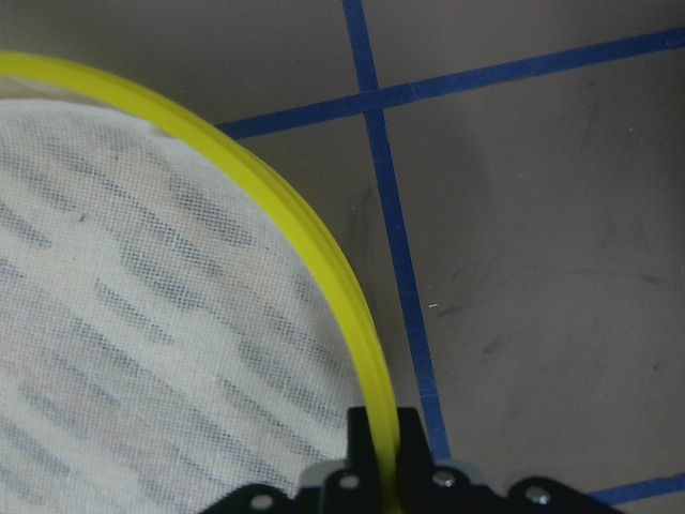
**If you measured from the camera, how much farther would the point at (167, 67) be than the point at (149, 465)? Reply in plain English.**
By about 8.4 centimetres.

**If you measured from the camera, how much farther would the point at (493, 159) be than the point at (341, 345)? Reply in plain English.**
By about 10.3 centimetres.

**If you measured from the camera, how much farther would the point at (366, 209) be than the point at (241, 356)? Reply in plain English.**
By about 9.3 centimetres.

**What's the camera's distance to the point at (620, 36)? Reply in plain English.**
Around 26.1 centimetres.

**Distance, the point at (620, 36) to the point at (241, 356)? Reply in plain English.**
Somewhere around 25.2 centimetres.

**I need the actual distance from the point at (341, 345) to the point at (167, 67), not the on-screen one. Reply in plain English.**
The distance is about 18.7 centimetres.

